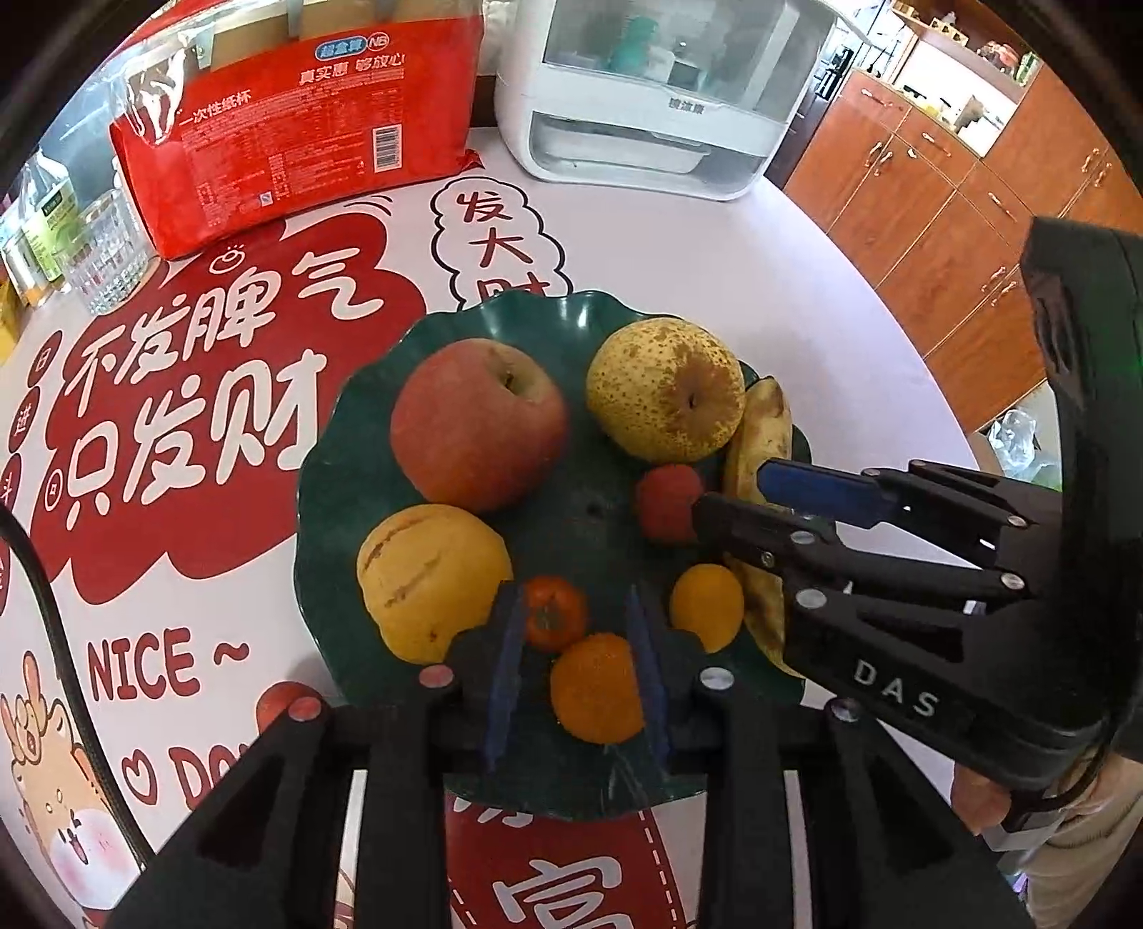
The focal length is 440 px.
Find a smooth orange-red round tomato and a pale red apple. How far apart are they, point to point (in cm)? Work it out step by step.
Smooth orange-red round tomato: pixel (557, 604), depth ≈ 14.3 cm
Pale red apple: pixel (478, 427), depth ≈ 13.9 cm
Gap across the image ≈ 6.4 cm
Depth gap = 14.3 − 13.9 = 0.4 cm
Total distance = √(gap across the image² + depth gap²) = √(6.4² + 0.4²) = 6.4 cm
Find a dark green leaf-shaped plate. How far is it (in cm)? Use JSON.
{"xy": [577, 530], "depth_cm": 18.4}
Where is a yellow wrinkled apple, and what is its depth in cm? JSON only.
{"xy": [430, 569], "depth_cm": 12.0}
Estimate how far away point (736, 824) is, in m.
0.042
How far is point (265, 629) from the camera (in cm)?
14.7
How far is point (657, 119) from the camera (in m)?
0.247
